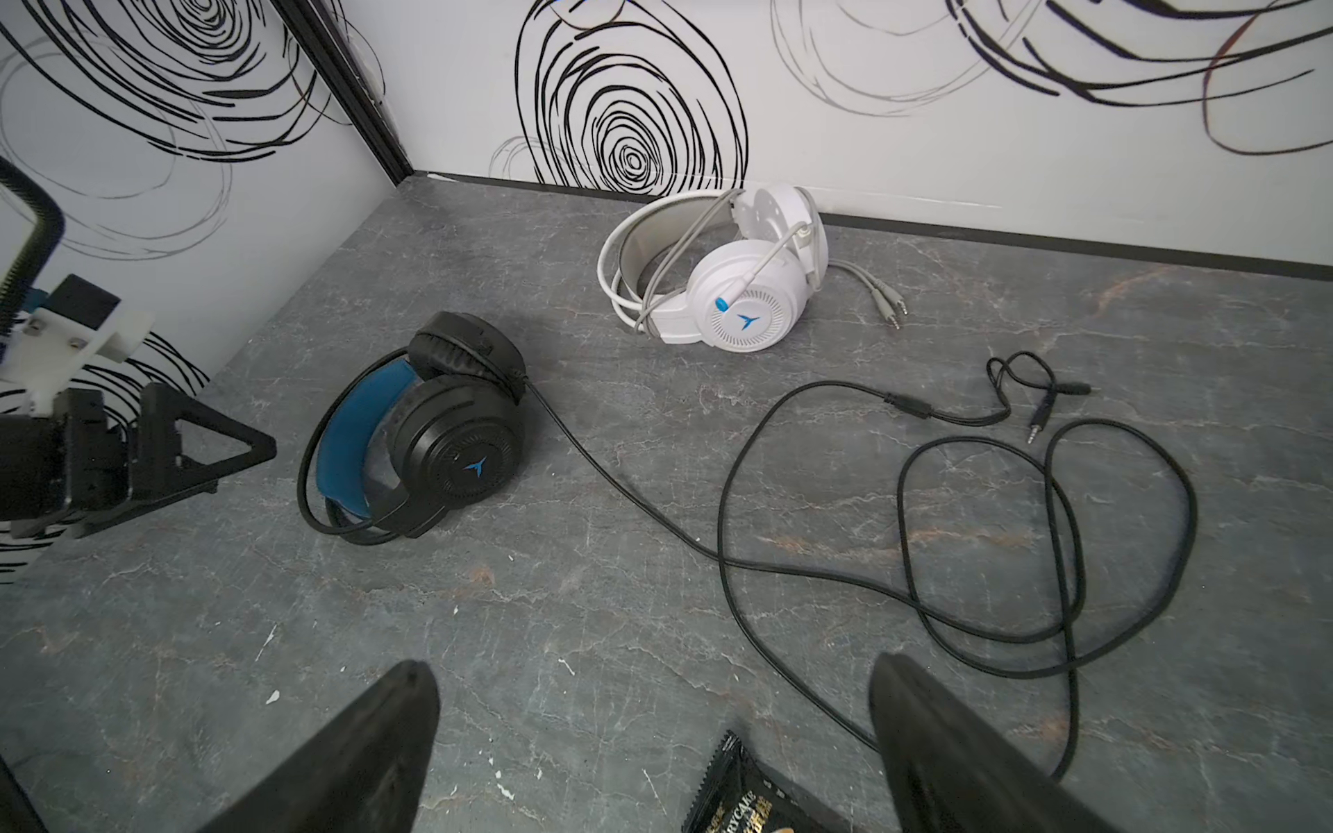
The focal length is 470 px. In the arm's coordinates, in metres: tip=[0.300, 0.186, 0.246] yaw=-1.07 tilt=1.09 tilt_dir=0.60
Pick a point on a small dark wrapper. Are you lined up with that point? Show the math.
Small dark wrapper: at (743, 802)
Where the gripper would land, going straight down: (721, 734)
Gap right in the image ≈ 0.010 m
Gap up in the image ≈ -0.030 m
Image right, in the arm's axes = (cos(yaw), sin(yaw)) = (cos(-1.07), sin(-1.07)) = (0.480, -0.877)
Image up, in the arm's axes = (-sin(yaw), cos(yaw)) = (0.877, 0.480)
Move = gap right · image right + gap up · image up = 0.010 · (0.480, -0.877) + (-0.030) · (0.877, 0.480) = (-0.022, -0.023) m
Target = tip + move = (0.300, 0.186) + (-0.022, -0.023) = (0.278, 0.163) m
Length of the move = √((-0.022)² + (-0.023)²) = 0.032 m
Lined up (within 0.02 m)? 0.032 ≥ 0.02, so no
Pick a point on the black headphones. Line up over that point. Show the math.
Black headphones: at (455, 421)
Where the gripper would land, going straight down: (721, 734)
Gap right in the image ≈ -0.168 m
Gap up in the image ≈ 0.179 m
Image right, in the arm's axes = (cos(yaw), sin(yaw)) = (cos(-1.07), sin(-1.07)) = (0.480, -0.877)
Image up, in the arm's axes = (-sin(yaw), cos(yaw)) = (0.877, 0.480)
Move = gap right · image right + gap up · image up = -0.168 · (0.480, -0.877) + 0.179 · (0.877, 0.480) = (0.076, 0.233) m
Target = tip + move = (0.300, 0.186) + (0.076, 0.233) = (0.376, 0.419) m
Length of the move = √(0.076² + 0.233²) = 0.245 m
Already lined up (within 0.02 m)? 0.245 ≥ 0.02, so no
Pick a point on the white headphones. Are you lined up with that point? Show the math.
White headphones: at (738, 305)
Where the gripper would land, going straight down: (721, 734)
Gap right in the image ≈ 0.044 m
Gap up in the image ≈ 0.264 m
Image right, in the arm's axes = (cos(yaw), sin(yaw)) = (cos(-1.07), sin(-1.07)) = (0.480, -0.877)
Image up, in the arm's axes = (-sin(yaw), cos(yaw)) = (0.877, 0.480)
Move = gap right · image right + gap up · image up = 0.044 · (0.480, -0.877) + 0.264 · (0.877, 0.480) = (0.253, 0.088) m
Target = tip + move = (0.300, 0.186) + (0.253, 0.088) = (0.553, 0.274) m
Length of the move = √(0.253² + 0.088²) = 0.268 m
Lined up (within 0.02 m)? 0.268 ≥ 0.02, so no
